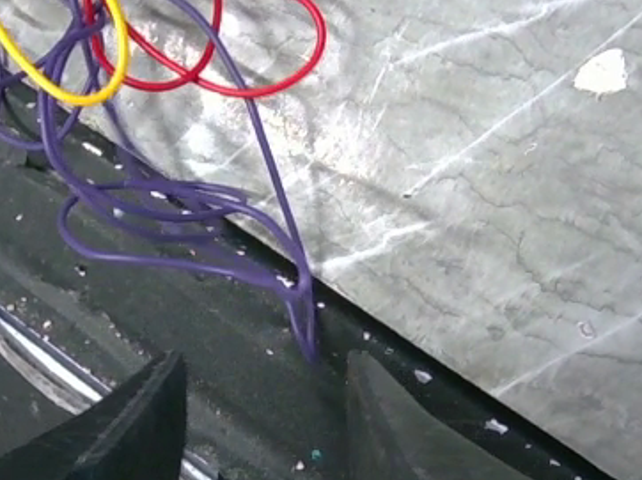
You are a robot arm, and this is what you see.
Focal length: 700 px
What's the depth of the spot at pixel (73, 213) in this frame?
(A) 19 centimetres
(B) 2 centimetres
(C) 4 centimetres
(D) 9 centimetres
A
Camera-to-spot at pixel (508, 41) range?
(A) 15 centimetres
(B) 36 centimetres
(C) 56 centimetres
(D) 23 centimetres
A
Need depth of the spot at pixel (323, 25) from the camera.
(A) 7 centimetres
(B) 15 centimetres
B
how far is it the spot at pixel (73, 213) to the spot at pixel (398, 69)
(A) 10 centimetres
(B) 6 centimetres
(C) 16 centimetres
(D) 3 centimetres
A
